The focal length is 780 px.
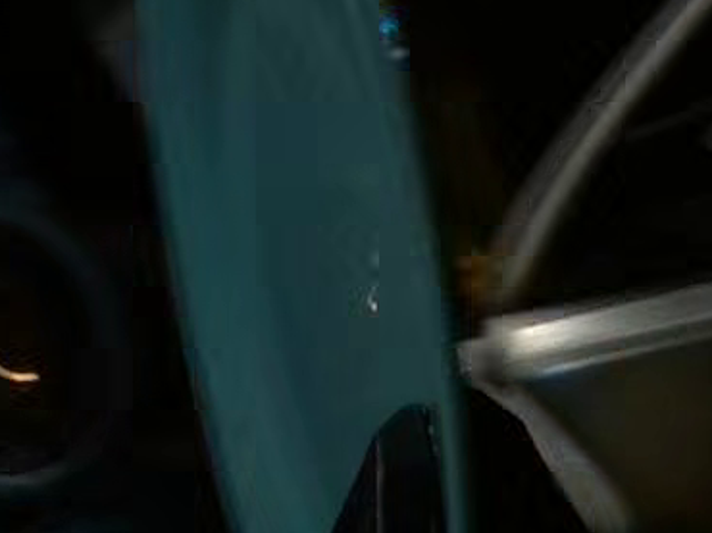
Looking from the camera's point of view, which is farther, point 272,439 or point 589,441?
point 589,441

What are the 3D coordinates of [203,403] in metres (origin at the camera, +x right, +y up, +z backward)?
(-0.044, -0.040, -0.226)

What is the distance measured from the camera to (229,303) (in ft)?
0.700

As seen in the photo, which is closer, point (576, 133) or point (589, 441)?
point (576, 133)

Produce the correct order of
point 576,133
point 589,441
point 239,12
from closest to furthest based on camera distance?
point 239,12
point 576,133
point 589,441

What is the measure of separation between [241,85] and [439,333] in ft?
0.353

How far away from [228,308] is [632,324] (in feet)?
0.858

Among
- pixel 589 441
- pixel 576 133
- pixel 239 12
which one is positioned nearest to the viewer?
pixel 239 12

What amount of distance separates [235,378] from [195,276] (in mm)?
31

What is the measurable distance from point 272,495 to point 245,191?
79 mm

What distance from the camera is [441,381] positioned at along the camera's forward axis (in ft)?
0.262

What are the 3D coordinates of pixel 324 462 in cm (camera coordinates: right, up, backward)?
(-0.7, -4.4, -17.4)

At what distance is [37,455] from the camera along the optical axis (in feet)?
1.288

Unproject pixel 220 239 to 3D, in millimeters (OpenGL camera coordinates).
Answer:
(-36, 7, -210)

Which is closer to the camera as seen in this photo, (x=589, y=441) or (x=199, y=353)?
(x=199, y=353)

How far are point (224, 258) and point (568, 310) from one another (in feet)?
0.880

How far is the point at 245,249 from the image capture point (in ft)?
0.659

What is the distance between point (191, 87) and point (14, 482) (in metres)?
0.286

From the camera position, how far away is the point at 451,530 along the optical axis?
0.073 m

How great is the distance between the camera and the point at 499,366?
43.7 cm

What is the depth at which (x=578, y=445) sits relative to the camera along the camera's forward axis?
42.7cm

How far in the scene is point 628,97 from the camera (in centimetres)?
32.5

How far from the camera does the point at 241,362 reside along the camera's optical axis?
8.37 inches
